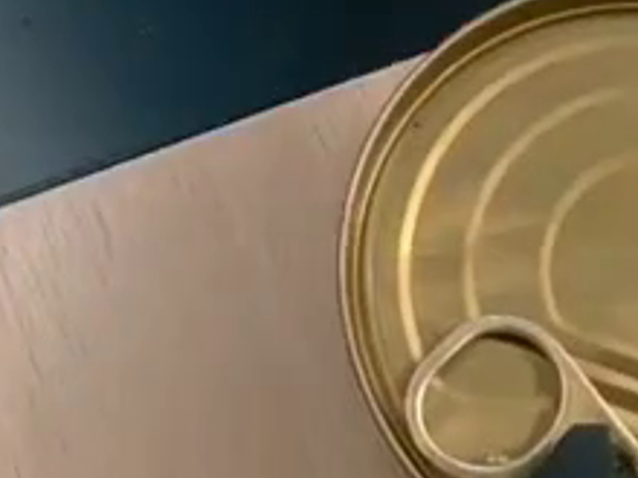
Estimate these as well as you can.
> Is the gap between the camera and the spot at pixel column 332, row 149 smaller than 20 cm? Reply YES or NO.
YES
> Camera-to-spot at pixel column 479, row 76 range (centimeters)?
13.0 cm
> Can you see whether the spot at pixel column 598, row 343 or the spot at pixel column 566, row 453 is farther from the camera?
the spot at pixel column 598, row 343
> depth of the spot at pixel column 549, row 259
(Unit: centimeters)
12.1 cm
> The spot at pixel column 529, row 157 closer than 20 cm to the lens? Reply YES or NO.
YES
